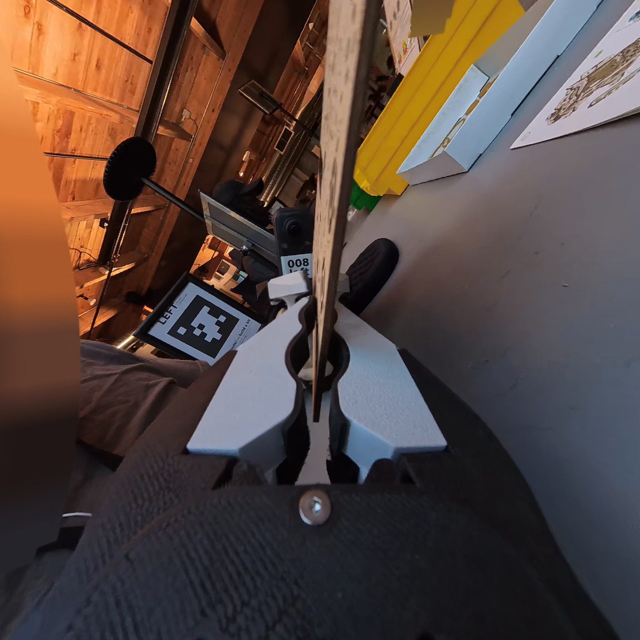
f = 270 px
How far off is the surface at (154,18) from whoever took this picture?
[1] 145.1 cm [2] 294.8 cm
[2] 294.8 cm
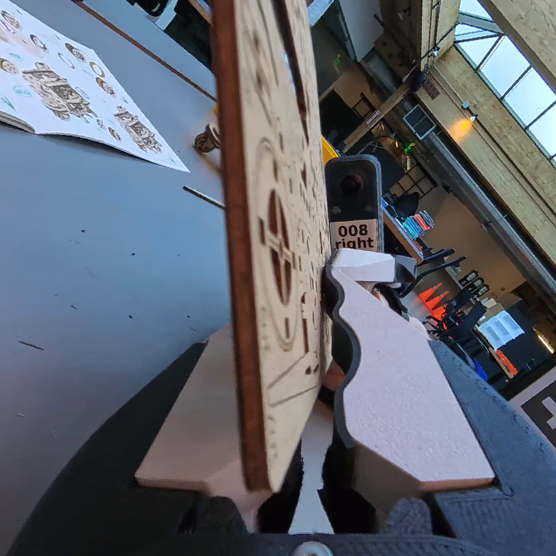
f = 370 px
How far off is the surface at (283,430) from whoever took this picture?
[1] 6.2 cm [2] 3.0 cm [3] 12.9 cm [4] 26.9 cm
[1] 6.2 cm
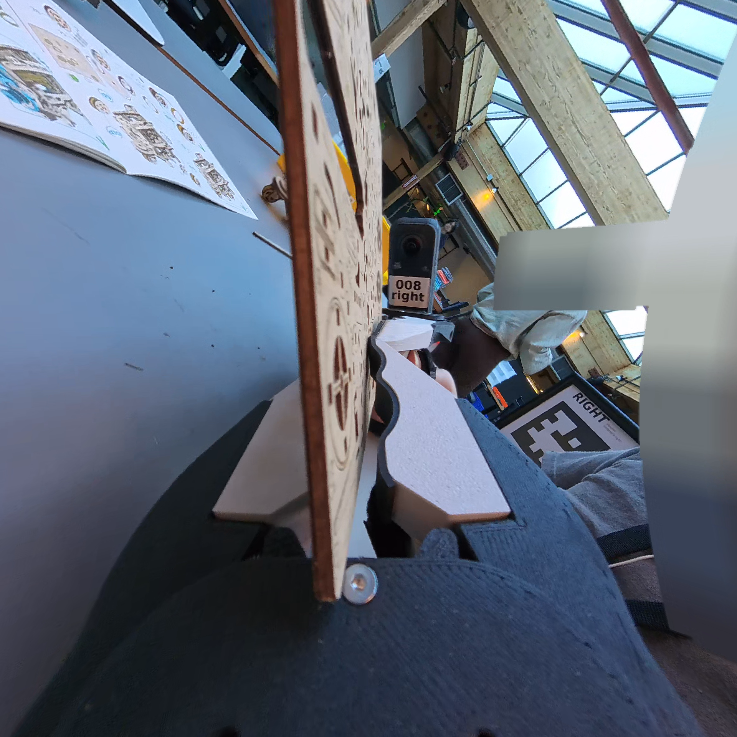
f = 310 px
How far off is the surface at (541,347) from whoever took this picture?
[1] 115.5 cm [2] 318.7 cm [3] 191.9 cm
[1] 115.5 cm
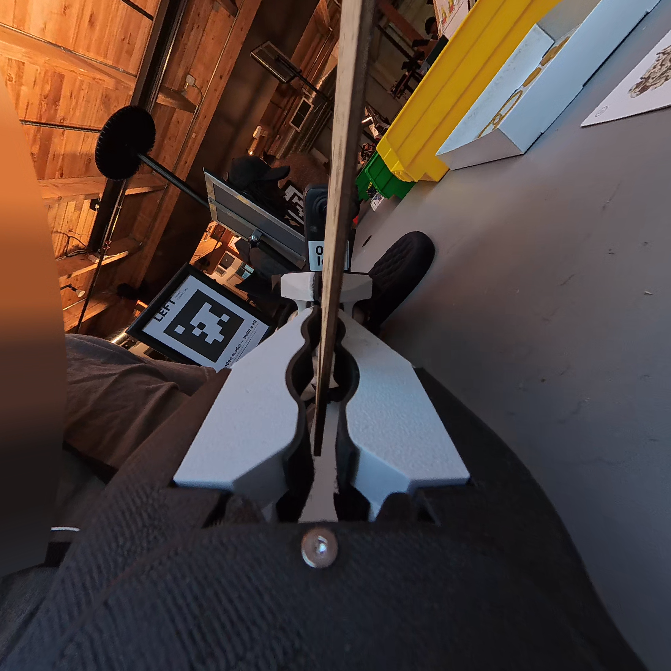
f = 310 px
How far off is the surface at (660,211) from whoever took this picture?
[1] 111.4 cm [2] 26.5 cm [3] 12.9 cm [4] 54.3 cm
[3] 12.9 cm
